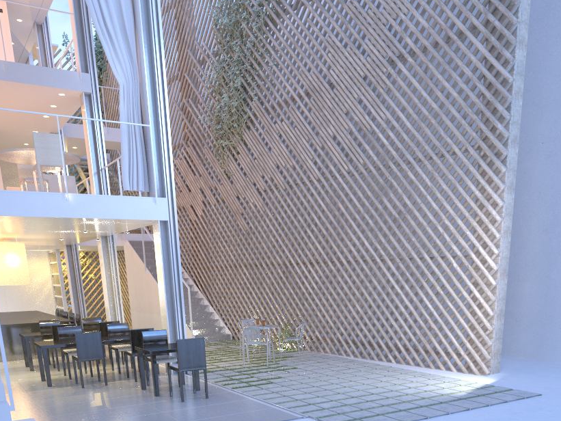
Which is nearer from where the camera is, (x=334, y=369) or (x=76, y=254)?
(x=334, y=369)

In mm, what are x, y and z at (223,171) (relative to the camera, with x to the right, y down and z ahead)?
(-671, -402, 7436)

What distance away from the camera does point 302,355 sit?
5675mm

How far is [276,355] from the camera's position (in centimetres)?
572

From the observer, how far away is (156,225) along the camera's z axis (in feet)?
15.8

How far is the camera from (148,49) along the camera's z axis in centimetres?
499

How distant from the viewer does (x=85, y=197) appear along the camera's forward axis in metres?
4.52

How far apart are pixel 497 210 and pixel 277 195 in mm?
2661

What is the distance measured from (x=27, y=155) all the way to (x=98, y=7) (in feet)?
3.76

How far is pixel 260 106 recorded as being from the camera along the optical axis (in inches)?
269

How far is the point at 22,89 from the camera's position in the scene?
6.39 meters

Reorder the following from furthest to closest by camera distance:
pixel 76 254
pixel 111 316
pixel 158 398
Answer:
pixel 76 254
pixel 111 316
pixel 158 398

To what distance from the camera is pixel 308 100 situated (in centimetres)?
620

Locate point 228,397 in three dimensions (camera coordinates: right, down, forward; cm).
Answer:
(-36, 120, 370)

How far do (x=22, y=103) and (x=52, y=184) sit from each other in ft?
4.47

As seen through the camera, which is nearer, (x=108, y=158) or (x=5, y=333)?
(x=5, y=333)

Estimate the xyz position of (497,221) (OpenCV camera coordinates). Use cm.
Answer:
(158, 7, 438)

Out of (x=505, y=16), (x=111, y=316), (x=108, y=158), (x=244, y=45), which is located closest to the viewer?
(x=505, y=16)

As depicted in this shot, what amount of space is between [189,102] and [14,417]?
5.49 meters

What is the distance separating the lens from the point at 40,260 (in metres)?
9.57

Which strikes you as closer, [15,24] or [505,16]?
[505,16]

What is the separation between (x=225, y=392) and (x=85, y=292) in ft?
22.2

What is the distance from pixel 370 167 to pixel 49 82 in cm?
320
